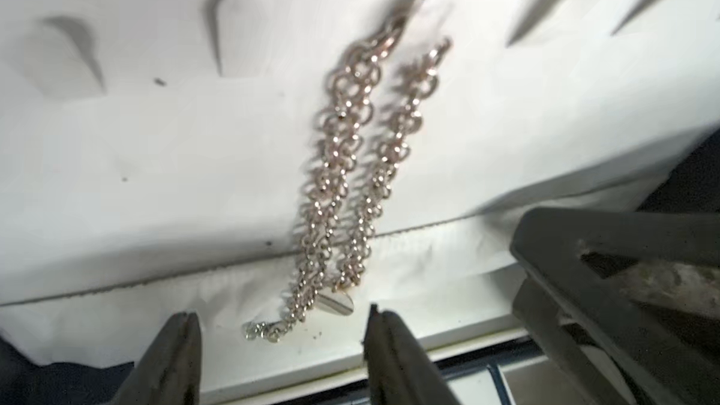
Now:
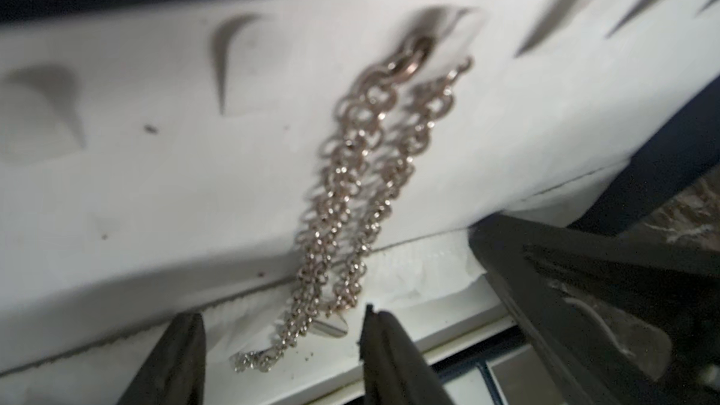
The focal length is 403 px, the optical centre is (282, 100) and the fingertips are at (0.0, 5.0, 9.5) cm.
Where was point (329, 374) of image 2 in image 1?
[335, 355]
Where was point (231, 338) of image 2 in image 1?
[241, 304]
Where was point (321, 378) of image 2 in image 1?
[328, 358]
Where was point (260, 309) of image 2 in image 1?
[266, 277]
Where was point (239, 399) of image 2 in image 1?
[249, 363]
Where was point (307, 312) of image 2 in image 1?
[313, 285]
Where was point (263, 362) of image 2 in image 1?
[273, 333]
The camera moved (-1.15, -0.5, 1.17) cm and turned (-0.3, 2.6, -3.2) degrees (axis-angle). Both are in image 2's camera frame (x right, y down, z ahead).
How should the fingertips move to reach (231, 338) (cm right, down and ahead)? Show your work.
Same point in image 1: (241, 304)
Lens distortion: small
With the camera's turn undone = (241, 304) rotated by (0.3, -2.6, 3.2) degrees = (211, 300)
Parallax in y = 300 − 338 = -38 px
Pixels from centre = 300 − 100 = 200 px
Depth = (focal length × move down − pixels from centre × move ahead) ÷ parallax = (403 × (-0.5) − 200 × 1.17) ÷ (-38) = (-201.5 − 234) ÷ (-38) = -435.5 ÷ (-38) = 11.5 cm
Right of the camera ≈ -1.5 cm
Down from the camera ≈ 6.4 cm
From the fingertips = (right, down, depth) − fingertips = (-1.5, 6.4, 11.5) − (0.0, 5.0, 9.5) = (-1.5, 1.4, 2.0) cm
Between the fingers? no
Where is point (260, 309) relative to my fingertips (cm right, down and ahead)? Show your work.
Same point in image 1: (266, 277)
Lens distortion: small
With the camera's turn undone = (266, 277) rotated by (0.3, -2.6, 3.2) degrees = (238, 273)
Parallax in y = 273 − 309 = -36 px
Pixels from centre = 273 − 100 = 173 px
Depth = (focal length × move down − pixels from centre × move ahead) ÷ parallax = (403 × (-0.5) − 173 × 1.17) ÷ (-36) = (-201.5 − 202.41) ÷ (-36) = -403.91 ÷ (-36) = 11.2 cm
Right of the camera ≈ -0.6 cm
Down from the camera ≈ 5.4 cm
From the fingertips = (right, down, depth) − fingertips = (-0.6, 5.4, 11.2) − (0.0, 5.0, 9.5) = (-0.6, 0.4, 1.7) cm
Between the fingers? maybe
